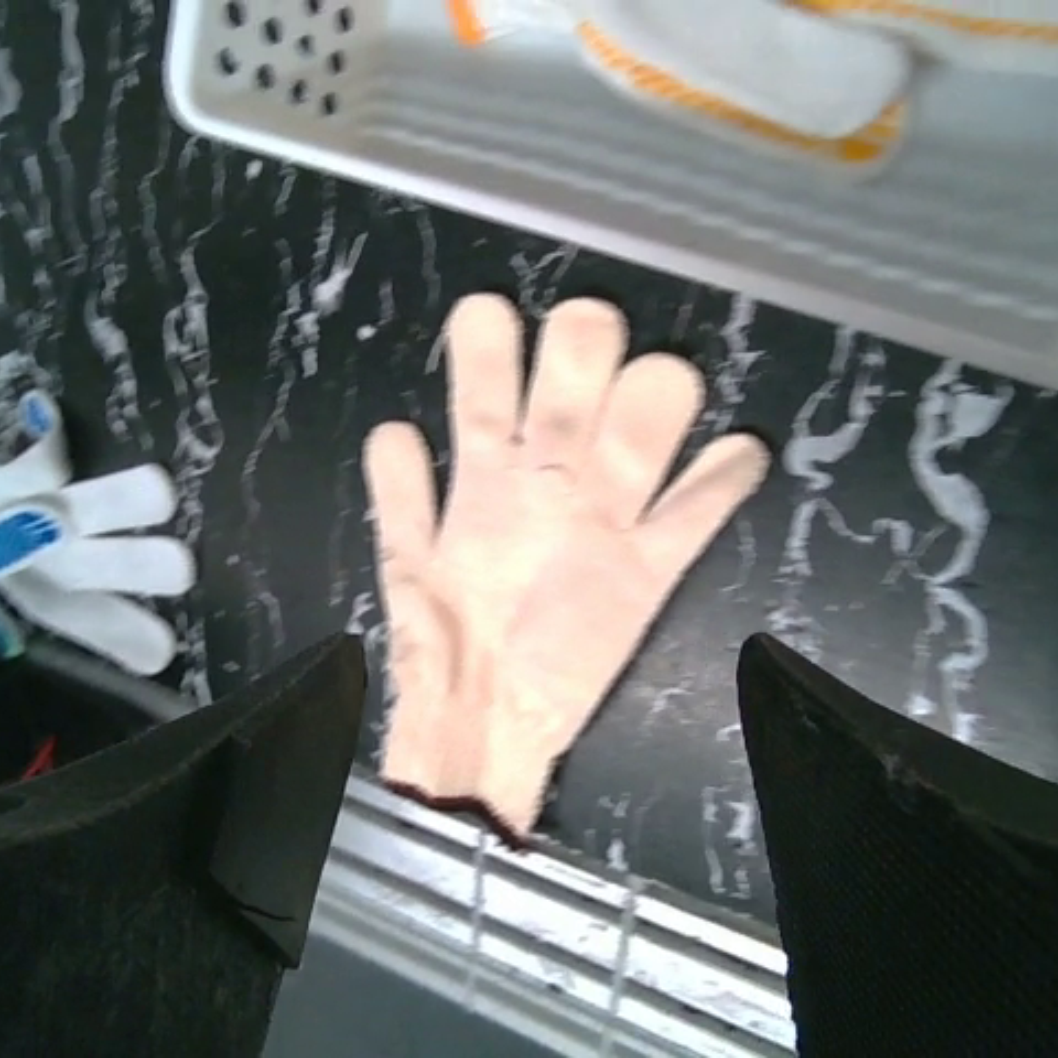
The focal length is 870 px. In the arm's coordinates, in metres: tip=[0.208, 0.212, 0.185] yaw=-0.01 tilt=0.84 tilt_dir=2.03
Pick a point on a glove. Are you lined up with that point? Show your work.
Glove: at (523, 600)
Going straight down, the gripper lands at: (779, 535)
Error right in the image ≈ -0.096 m
Error up in the image ≈ -0.031 m
Image right, in the arm's axes = (cos(yaw), sin(yaw)) = (cos(-0.01), sin(-0.01)) = (1.000, -0.010)
Image up, in the arm's axes = (-sin(yaw), cos(yaw)) = (0.010, 1.000)
Move = error right · image right + error up · image up = -0.096 · (1.000, -0.010) + (-0.031) · (0.010, 1.000) = (-0.096, -0.030) m
Target = tip + move = (0.208, 0.212) + (-0.096, -0.030) = (0.112, 0.182) m
Length of the move = √((-0.096)² + (-0.030)²) = 0.101 m
Lined up (within 0.02 m)? 0.101 ≥ 0.02, so no
